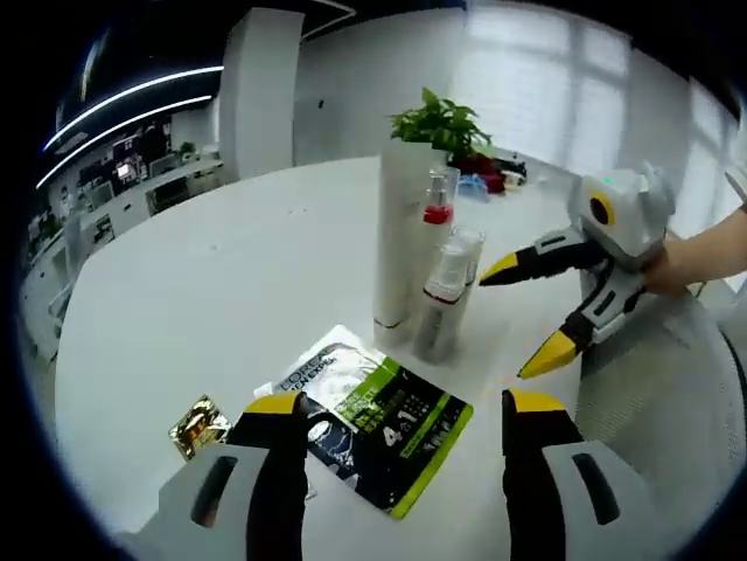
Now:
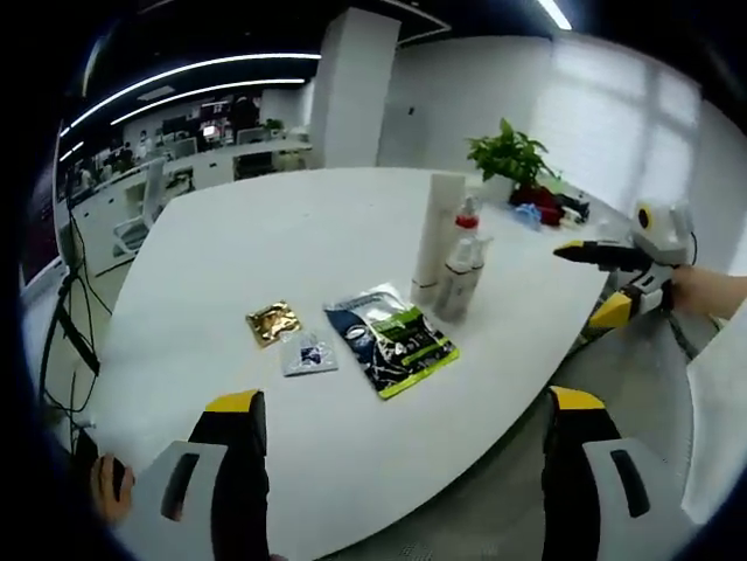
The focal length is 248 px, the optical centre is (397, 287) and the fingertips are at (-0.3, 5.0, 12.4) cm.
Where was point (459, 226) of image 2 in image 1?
[428, 223]
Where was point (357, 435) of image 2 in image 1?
out of view
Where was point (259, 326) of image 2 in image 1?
[189, 447]
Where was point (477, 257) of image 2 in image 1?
[470, 268]
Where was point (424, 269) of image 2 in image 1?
[390, 301]
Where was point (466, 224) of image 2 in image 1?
[436, 219]
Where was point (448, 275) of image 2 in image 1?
[431, 305]
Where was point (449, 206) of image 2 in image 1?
[416, 196]
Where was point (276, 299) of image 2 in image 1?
[197, 398]
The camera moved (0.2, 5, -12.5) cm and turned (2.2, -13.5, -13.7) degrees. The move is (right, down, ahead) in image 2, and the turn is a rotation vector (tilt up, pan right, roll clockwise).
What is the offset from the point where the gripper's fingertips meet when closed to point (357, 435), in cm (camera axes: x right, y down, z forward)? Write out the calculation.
Same point in image 1: out of view, so can't triangulate
Depth by eye: about 20.1 cm
Right of the camera: about -3.8 cm
Down from the camera: about 13.8 cm
Offset = (right, down, depth) - fingertips = (-3.8, 13.8, 20.1) - (-0.3, 5.0, 12.4) = (-3.5, 8.8, 7.7) cm
Between the fingers? no
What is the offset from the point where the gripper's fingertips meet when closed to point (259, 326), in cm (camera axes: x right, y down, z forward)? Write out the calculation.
Same point in image 1: (189, 447)
Lens distortion: too large to triangulate
Depth by eye: about 28.3 cm
Right of the camera: about -17.9 cm
Down from the camera: about 5.0 cm
Offset = (right, down, depth) - fingertips = (-17.9, 5.0, 28.3) - (-0.3, 5.0, 12.4) = (-17.6, 0.0, 15.9) cm
Between the fingers? no
